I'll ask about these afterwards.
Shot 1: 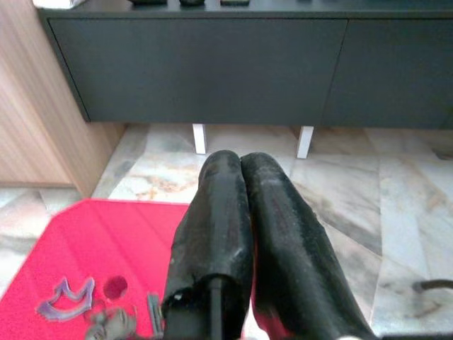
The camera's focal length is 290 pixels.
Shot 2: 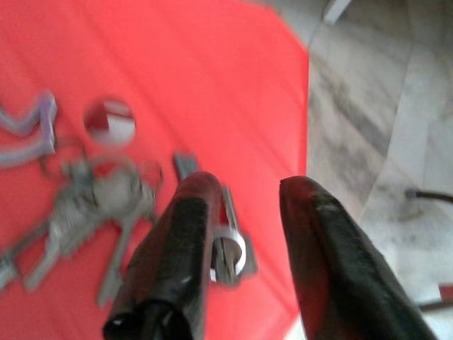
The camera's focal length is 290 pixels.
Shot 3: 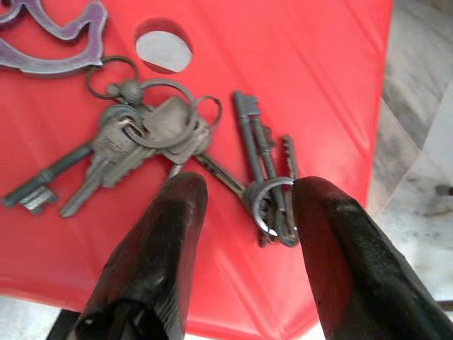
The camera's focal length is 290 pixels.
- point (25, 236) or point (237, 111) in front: point (25, 236)
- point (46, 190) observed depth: 118 millimeters
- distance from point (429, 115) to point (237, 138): 799 millimeters
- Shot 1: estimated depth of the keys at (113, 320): 295 millimeters
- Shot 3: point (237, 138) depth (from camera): 146 millimeters
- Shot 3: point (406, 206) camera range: 673 millimeters
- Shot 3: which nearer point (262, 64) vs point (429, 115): point (262, 64)
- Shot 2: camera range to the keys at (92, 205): 139 millimeters
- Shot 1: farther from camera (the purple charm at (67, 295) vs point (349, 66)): point (349, 66)
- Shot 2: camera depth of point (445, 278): 690 millimeters
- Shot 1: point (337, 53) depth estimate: 730 millimeters
